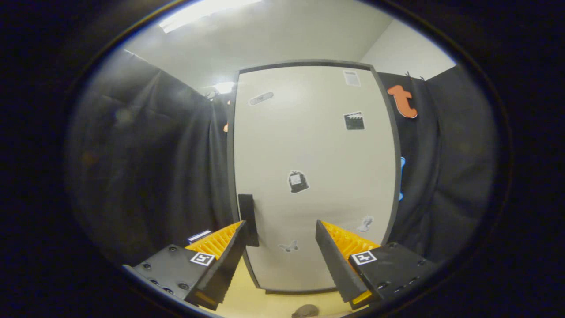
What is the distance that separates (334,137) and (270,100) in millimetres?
141

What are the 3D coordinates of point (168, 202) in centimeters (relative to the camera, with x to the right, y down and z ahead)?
(-64.1, 23.5, 56.5)

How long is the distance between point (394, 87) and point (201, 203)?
142.1cm

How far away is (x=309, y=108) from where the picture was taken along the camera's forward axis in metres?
0.237

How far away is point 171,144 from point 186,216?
0.487 meters

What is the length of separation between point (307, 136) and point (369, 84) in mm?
202

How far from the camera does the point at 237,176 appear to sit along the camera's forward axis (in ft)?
0.817

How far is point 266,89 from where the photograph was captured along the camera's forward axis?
0.245 m

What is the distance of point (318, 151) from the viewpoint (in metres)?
0.236

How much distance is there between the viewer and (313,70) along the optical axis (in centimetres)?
23.6

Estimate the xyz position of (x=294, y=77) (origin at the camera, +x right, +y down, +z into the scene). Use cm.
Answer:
(1.5, -20.1, 24.0)

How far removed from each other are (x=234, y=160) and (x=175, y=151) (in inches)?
26.81

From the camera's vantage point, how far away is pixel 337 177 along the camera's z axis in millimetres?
232

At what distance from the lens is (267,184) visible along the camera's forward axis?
0.242 m

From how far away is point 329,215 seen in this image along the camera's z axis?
233mm

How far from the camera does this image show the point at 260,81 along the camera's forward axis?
246 millimetres

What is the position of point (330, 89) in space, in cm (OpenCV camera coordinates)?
(8.5, -16.6, 23.4)

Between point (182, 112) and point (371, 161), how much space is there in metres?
0.986
